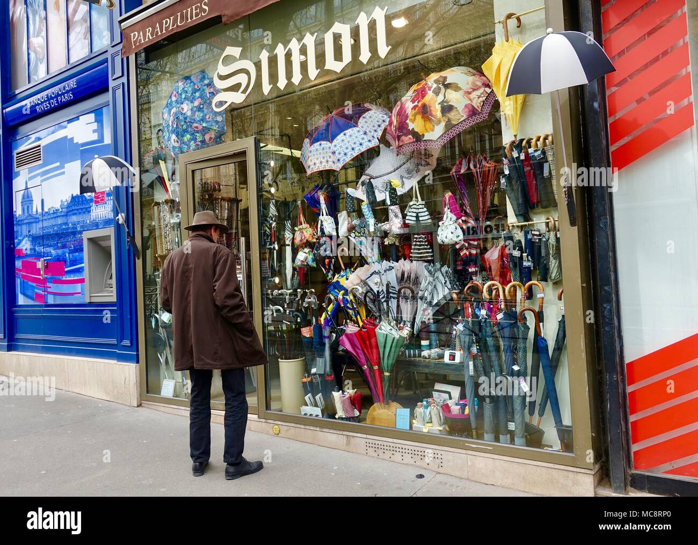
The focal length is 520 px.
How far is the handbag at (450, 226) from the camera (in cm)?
425.8
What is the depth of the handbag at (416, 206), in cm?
446.9
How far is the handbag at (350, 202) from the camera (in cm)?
485.9
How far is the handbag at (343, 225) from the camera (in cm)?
488.7
